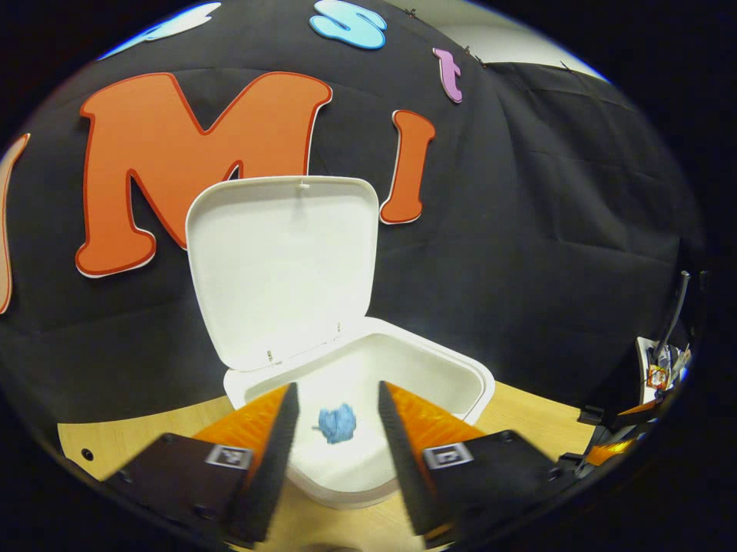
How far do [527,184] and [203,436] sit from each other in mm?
860

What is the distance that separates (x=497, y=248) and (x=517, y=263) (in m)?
0.16

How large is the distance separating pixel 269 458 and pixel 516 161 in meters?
0.81

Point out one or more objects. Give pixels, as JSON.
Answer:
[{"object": "white bin", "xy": [438, 376]}, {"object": "blue crumpled paper", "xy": [337, 423]}]

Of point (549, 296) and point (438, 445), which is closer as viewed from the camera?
point (438, 445)

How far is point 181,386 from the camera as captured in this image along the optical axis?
0.894 feet

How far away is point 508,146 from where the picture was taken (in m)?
0.52

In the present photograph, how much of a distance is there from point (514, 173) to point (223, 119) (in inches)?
27.64

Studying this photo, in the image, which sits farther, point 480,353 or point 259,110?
point 480,353

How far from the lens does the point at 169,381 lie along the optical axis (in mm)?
255

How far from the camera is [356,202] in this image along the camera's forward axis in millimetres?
267

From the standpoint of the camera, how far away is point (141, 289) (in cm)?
21.3

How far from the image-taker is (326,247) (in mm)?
258

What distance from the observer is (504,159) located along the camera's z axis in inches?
20.83

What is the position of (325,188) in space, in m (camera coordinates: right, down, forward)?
(-0.041, -0.100, 0.230)

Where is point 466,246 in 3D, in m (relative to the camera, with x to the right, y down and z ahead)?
(0.251, -0.085, 0.590)

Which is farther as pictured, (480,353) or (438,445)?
(480,353)

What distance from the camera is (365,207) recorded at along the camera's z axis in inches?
11.02
